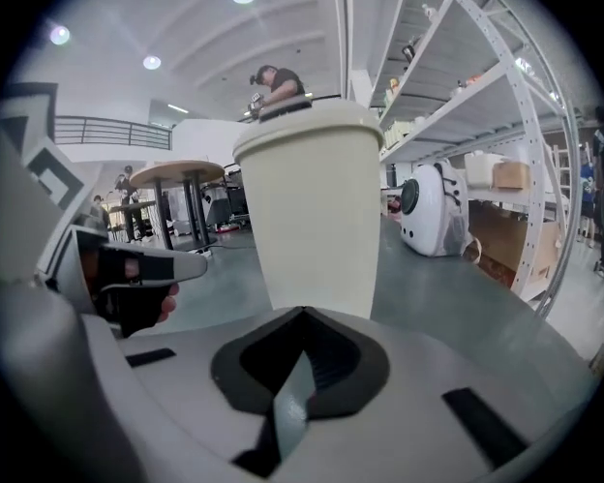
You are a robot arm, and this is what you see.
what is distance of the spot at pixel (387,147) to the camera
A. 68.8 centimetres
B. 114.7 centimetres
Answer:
B
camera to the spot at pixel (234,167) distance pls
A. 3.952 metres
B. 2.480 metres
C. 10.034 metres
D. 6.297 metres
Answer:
B
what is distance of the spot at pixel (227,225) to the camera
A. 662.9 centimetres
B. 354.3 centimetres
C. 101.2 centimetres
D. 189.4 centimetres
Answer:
D
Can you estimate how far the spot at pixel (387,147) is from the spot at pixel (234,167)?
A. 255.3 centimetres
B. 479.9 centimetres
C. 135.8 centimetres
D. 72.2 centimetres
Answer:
A
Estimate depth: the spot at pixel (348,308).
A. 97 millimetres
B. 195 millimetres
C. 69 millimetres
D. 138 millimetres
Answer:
B
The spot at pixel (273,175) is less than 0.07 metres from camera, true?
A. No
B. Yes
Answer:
A
